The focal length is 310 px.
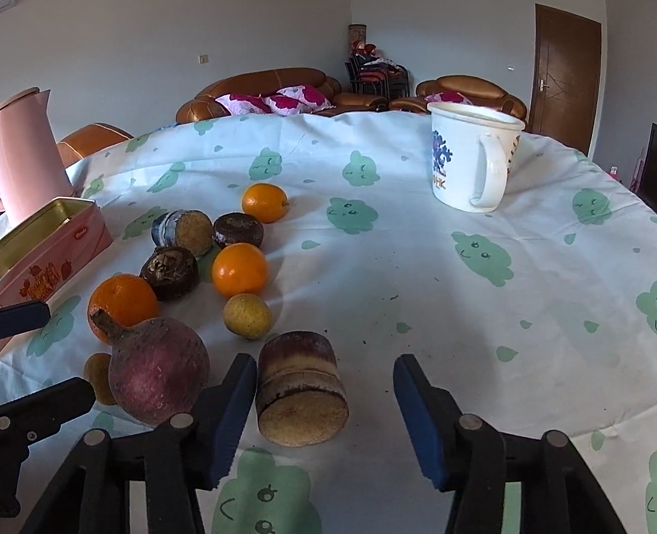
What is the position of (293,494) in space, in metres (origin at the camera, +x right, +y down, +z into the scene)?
(-0.014, 0.089, 0.098)

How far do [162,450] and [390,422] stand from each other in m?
0.097

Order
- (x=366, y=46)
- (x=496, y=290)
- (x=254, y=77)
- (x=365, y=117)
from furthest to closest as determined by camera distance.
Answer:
(x=366, y=46) → (x=254, y=77) → (x=365, y=117) → (x=496, y=290)

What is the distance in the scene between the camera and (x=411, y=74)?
11.664 feet

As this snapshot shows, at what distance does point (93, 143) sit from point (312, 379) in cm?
155.6

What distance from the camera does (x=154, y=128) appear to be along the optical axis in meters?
2.222

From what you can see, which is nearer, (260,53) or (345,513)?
(345,513)

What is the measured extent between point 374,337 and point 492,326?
7.3 cm

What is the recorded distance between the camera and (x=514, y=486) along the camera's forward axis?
9.0cm

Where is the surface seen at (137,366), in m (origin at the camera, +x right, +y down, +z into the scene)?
(-0.075, 0.038, 0.100)

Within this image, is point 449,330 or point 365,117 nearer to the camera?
point 449,330

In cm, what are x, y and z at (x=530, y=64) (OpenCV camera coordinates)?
(245.3, -249.0, 257.4)

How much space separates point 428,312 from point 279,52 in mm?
3733

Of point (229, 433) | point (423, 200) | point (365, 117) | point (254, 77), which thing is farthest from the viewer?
point (254, 77)

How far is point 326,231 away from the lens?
24.9cm

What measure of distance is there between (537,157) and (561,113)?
3.944 m

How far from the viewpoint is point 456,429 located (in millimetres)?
69

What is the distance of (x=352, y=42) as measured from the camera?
3.629 meters

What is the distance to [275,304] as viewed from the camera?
18.6 cm

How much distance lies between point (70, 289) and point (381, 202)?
0.305 metres

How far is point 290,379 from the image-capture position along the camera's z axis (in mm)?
105

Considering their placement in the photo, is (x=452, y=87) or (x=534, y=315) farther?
(x=452, y=87)

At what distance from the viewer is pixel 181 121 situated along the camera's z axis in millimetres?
2274
